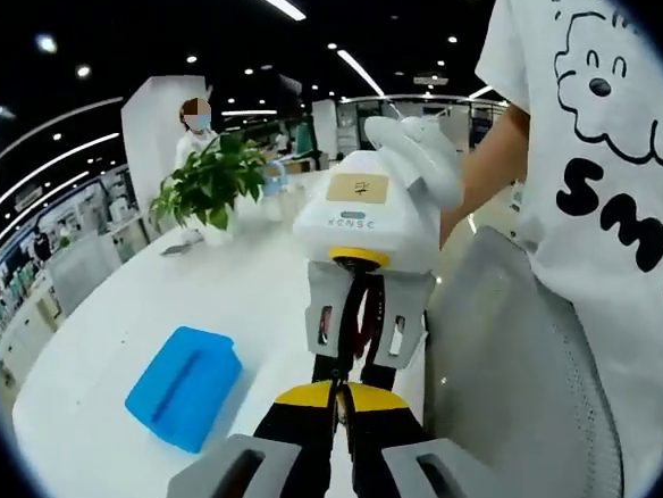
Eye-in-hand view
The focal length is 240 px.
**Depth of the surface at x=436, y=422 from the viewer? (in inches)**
about 8in

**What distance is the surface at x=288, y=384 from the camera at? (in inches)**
about 11in

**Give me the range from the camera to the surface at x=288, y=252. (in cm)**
about 60cm

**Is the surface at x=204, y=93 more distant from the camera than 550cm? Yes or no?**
no

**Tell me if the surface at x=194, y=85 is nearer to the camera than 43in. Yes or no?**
no

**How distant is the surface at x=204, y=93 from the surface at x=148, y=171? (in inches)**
about 57in

